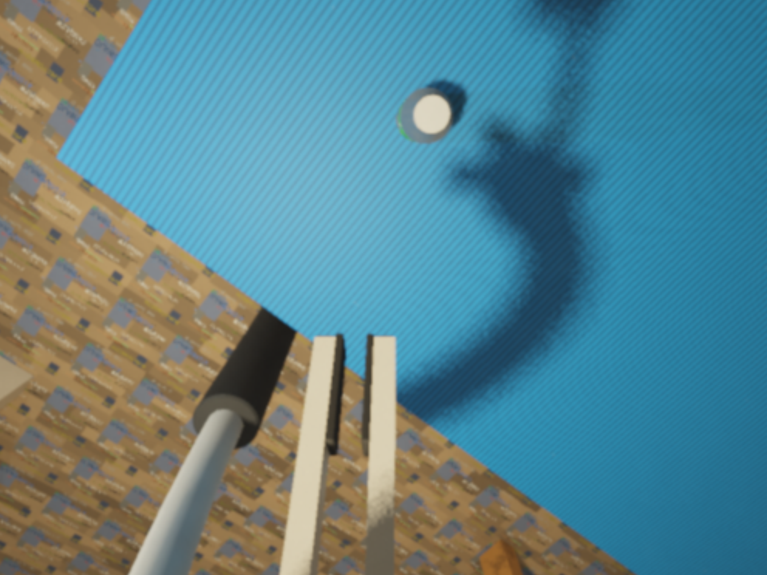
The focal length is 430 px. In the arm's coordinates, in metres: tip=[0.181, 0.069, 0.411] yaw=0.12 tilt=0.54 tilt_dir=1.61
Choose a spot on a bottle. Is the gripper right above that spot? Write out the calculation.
Bottle: at (424, 116)
Going straight down, the gripper lands at: (370, 181)
Error right in the image ≈ 0.048 m
Error up in the image ≈ 0.066 m
Image right, in the arm's axes = (cos(yaw), sin(yaw)) = (cos(0.12), sin(0.12)) = (0.993, 0.120)
Image up, in the arm's axes = (-sin(yaw), cos(yaw)) = (-0.120, 0.993)
Move = error right × image right + error up × image up = 0.048 × (0.993, 0.120) + 0.066 × (-0.120, 0.993) = (0.040, 0.071) m
New position = tip + move = (0.181, 0.069) + (0.040, 0.071) = (0.221, 0.140) m
Distance to move = √(0.040² + 0.071²) = 0.081 m
Lined up (within 0.02 m)? 0.081 ≥ 0.02, so no
